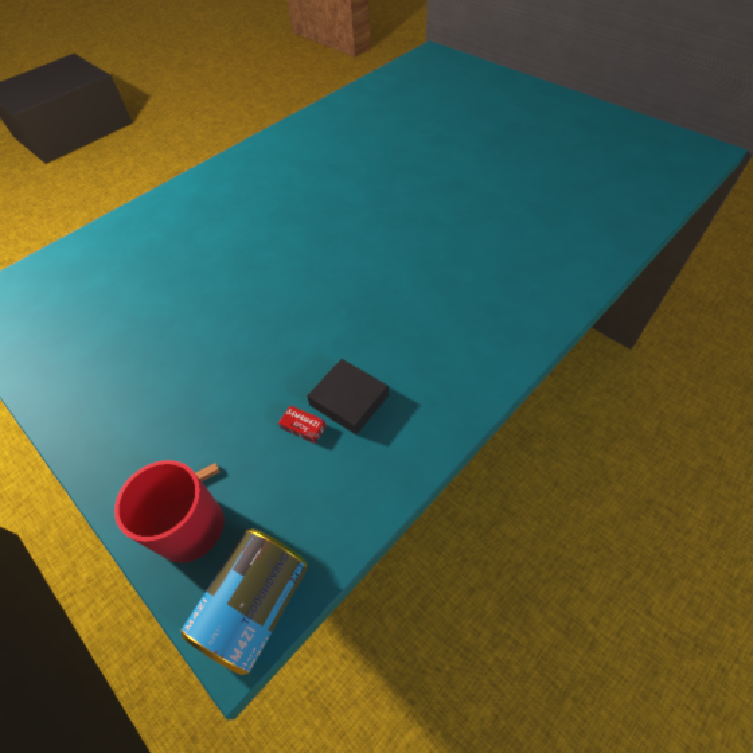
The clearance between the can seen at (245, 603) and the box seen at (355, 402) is 16 cm.
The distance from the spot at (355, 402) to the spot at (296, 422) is 8 cm.
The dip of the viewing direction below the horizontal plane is 55°.
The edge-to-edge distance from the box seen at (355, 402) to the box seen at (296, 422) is 1 cm.
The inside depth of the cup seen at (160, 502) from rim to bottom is 8 cm.
